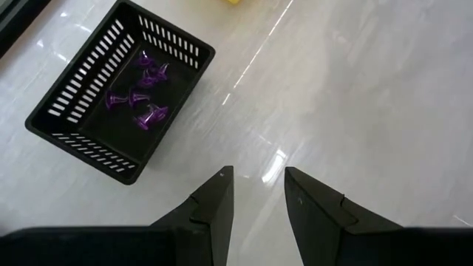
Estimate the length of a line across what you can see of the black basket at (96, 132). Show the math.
True span ≈ 15.5 cm
Opposite edges: (77, 156), (163, 19)
Apparent span = sqrt((163 - 77)^2 + (156 - 19)^2) = 162 px
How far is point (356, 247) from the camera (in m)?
0.053
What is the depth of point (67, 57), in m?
0.280
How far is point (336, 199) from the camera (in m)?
0.073
